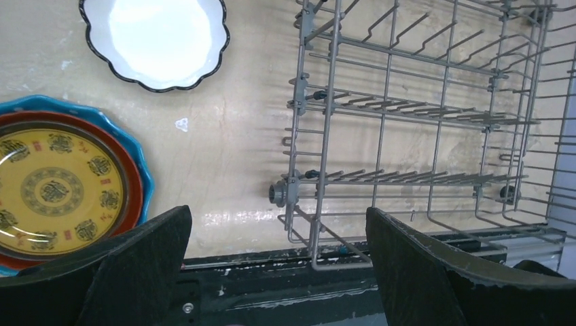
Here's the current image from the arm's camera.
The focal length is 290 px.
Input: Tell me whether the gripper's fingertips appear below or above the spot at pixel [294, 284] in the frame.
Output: The gripper's fingertips appear above the spot at pixel [294, 284] in the frame.
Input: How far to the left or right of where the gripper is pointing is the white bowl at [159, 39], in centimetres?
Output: 14.5 cm to the left.
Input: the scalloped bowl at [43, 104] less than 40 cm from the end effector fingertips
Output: Yes.
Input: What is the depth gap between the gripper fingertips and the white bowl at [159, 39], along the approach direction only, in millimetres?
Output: 249 mm in the pointing direction.
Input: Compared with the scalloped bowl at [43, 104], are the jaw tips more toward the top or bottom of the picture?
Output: The jaw tips are nearer the bottom of the picture than the scalloped bowl at [43, 104].
